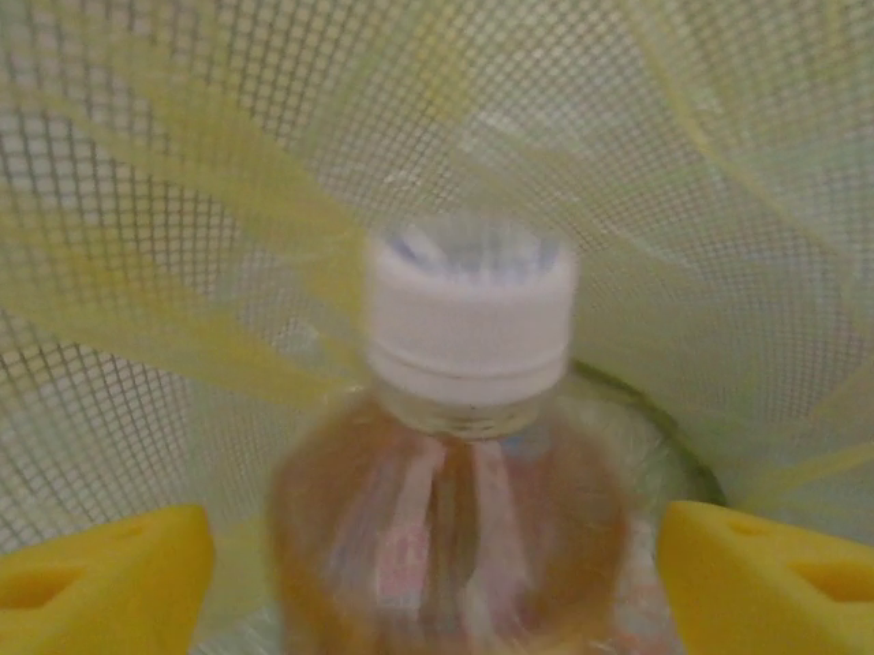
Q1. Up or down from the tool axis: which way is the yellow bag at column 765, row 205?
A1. up

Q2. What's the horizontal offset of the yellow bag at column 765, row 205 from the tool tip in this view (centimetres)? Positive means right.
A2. 8.1

